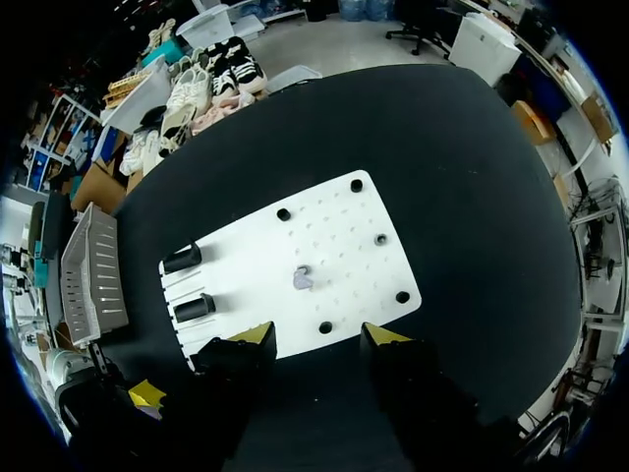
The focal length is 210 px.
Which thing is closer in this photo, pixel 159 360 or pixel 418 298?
pixel 418 298

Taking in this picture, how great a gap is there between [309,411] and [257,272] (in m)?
0.180

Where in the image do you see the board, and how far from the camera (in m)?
(344, 237), 0.205 m

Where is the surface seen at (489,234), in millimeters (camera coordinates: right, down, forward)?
(211, -15, 192)

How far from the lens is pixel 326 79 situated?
0.814 feet

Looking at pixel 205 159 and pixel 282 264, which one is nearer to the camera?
pixel 282 264

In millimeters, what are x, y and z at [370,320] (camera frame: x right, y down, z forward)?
(50, 72, 191)

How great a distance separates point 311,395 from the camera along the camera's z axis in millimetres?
194

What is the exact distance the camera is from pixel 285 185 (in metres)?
0.228

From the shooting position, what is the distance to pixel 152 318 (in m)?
0.231

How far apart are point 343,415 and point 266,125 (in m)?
0.388

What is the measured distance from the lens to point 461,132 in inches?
8.34

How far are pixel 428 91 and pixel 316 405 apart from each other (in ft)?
1.538

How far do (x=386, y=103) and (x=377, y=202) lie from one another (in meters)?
0.160

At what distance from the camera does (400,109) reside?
0.742ft

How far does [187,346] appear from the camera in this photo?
0.210 meters

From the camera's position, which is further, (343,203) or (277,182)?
(277,182)

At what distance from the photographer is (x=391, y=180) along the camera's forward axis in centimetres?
21.4
